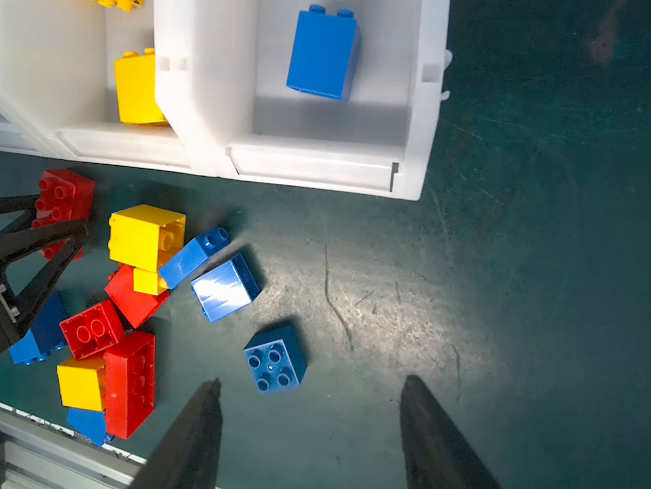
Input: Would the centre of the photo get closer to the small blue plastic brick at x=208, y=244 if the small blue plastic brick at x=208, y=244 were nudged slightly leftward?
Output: no
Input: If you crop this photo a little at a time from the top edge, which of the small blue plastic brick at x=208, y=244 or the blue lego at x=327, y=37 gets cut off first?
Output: the blue lego
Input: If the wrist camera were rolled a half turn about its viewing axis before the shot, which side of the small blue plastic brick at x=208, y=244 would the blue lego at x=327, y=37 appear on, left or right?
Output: left
